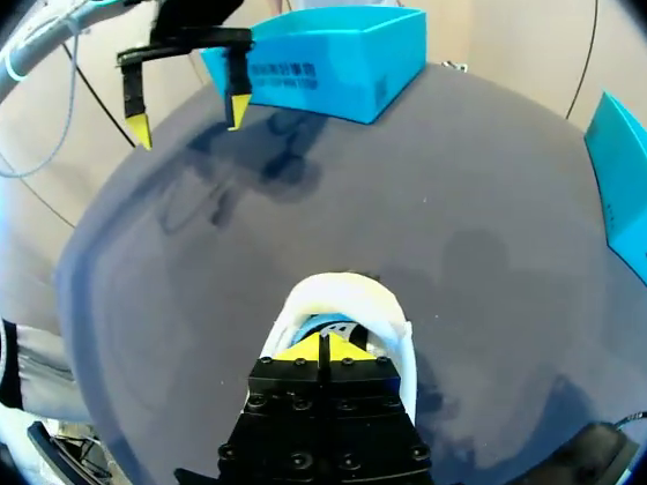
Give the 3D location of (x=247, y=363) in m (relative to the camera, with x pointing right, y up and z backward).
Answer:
(-0.069, -0.110, -0.195)

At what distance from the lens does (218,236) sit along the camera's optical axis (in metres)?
0.27

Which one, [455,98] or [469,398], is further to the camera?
[455,98]

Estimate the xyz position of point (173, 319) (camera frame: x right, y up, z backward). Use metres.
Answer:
(-0.170, -0.087, -0.229)

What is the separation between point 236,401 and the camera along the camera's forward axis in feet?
0.59

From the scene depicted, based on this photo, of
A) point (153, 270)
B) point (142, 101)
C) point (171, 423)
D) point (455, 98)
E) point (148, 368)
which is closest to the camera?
point (142, 101)

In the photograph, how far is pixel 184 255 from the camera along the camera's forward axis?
0.876 ft

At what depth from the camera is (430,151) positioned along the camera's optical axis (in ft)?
0.90

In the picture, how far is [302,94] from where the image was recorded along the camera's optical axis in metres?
0.33

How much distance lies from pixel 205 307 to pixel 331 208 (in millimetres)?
172

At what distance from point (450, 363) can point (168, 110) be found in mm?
1763

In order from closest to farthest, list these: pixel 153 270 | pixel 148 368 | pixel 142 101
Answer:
pixel 142 101 < pixel 148 368 < pixel 153 270

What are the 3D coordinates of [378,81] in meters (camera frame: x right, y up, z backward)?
(0.074, 0.220, -0.273)

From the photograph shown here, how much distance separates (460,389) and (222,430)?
0.715ft

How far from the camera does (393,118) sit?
317 mm

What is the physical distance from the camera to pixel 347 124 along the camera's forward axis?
324mm

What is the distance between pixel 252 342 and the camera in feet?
0.67

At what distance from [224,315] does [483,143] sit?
1.279 feet

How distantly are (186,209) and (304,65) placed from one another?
0.866 feet

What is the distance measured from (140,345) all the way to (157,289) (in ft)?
0.26

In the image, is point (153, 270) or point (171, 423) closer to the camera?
point (171, 423)

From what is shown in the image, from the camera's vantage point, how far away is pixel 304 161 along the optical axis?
300 mm
